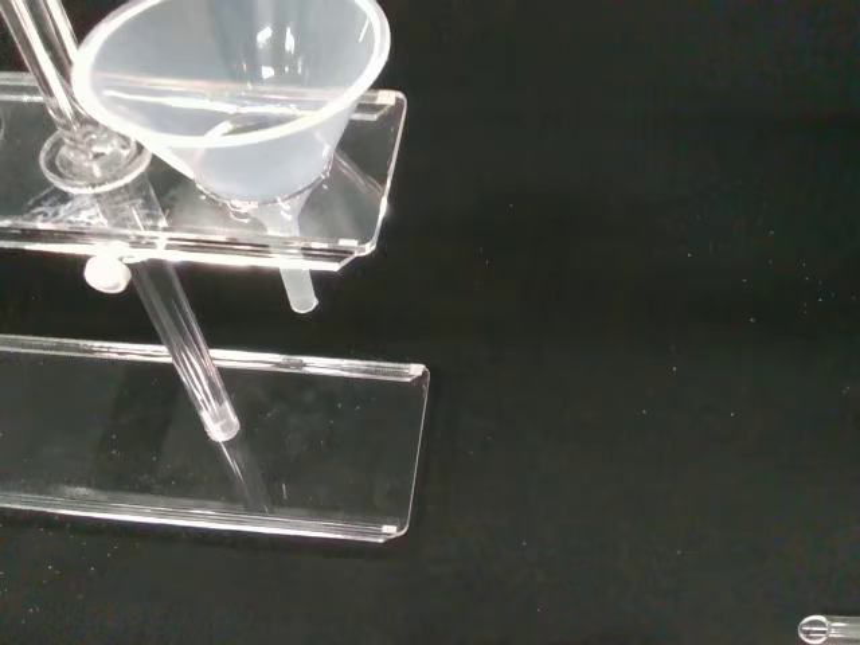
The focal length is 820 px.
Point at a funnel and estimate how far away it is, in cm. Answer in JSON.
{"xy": [239, 90], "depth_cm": 27.2}
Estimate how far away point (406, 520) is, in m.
0.375
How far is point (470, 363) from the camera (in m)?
0.432
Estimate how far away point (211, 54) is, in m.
0.261
